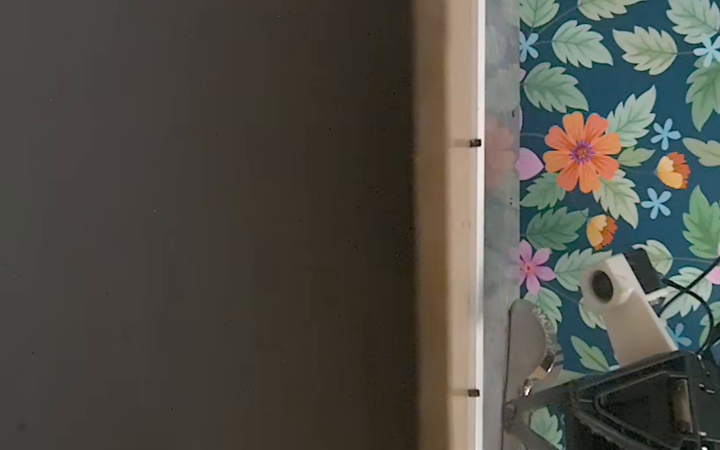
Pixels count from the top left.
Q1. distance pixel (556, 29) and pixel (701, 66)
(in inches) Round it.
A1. 6 inches

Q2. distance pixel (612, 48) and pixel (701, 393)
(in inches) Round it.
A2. 16 inches

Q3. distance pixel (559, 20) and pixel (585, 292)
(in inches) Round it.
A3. 14 inches

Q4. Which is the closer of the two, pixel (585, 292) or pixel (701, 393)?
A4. Pixel (701, 393)

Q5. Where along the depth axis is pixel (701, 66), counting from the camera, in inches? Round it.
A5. 23 inches

